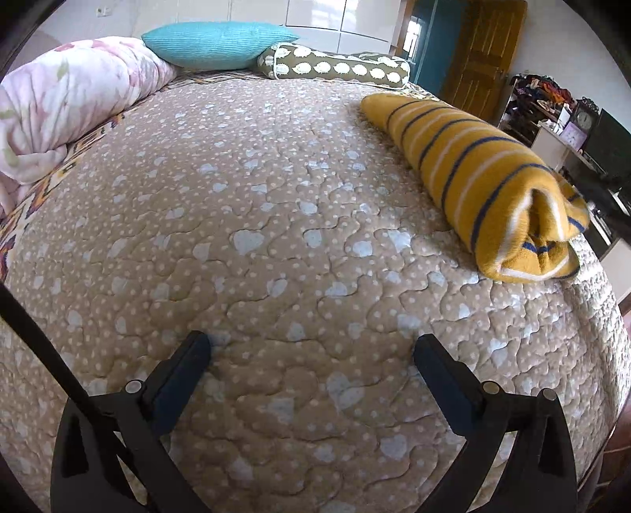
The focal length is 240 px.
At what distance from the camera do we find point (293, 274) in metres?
0.131

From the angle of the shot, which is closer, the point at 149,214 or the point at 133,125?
the point at 149,214

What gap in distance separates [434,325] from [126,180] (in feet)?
0.905

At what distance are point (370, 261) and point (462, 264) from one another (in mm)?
73

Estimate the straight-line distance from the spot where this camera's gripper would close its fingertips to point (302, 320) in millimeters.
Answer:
18

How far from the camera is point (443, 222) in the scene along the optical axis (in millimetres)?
176

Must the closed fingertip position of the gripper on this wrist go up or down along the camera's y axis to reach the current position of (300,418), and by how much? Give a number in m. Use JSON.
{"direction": "down", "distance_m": 0.029}

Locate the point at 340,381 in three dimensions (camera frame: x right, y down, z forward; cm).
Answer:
(1.2, 5.1, 9.9)

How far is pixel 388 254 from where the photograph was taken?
0.147 metres

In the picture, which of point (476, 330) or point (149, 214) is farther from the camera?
point (149, 214)

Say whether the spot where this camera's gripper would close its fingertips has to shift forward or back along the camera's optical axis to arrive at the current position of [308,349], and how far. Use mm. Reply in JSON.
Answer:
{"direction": "back", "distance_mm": 24}

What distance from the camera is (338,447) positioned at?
0.264 ft

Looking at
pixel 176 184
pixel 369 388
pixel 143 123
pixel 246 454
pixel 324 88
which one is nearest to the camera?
pixel 246 454

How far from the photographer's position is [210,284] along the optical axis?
0.121 meters

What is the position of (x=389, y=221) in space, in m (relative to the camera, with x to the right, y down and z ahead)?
(0.054, -0.031, 0.167)

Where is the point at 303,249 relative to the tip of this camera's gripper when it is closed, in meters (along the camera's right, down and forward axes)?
(-0.006, -0.044, 0.012)

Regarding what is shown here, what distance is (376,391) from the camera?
0.319ft

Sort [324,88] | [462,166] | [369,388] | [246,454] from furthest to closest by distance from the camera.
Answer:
[324,88] → [462,166] → [369,388] → [246,454]

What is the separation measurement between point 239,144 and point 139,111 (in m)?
0.336

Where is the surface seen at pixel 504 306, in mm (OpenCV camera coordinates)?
(133, 29, 130)

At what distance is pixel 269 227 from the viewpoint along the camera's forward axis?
15.0cm

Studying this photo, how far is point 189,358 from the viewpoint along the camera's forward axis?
0.084 m

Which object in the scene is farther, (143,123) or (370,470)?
(143,123)

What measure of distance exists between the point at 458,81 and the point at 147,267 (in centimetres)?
340.2

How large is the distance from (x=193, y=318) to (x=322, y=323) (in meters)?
0.064

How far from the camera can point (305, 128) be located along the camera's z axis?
25.5 cm

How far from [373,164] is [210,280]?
180 millimetres
